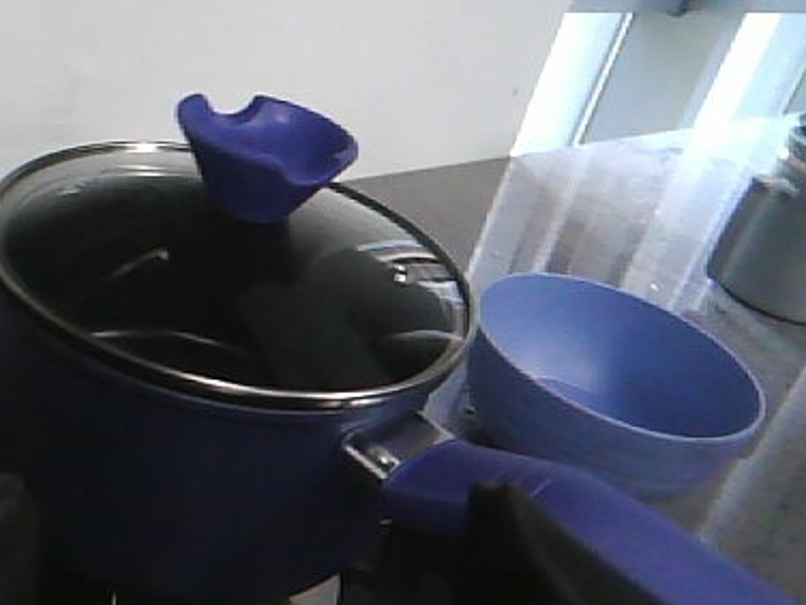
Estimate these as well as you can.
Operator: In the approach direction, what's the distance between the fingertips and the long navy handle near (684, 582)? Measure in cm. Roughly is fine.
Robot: 9 centimetres
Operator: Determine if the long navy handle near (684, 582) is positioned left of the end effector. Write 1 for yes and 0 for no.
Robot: 0
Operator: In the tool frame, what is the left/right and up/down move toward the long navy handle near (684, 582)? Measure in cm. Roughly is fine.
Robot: 9 centimetres right, then 7 centimetres down
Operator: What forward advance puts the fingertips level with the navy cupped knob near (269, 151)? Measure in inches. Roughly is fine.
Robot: 9 inches
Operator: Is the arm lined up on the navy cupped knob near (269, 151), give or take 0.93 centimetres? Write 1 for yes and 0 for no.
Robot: 0
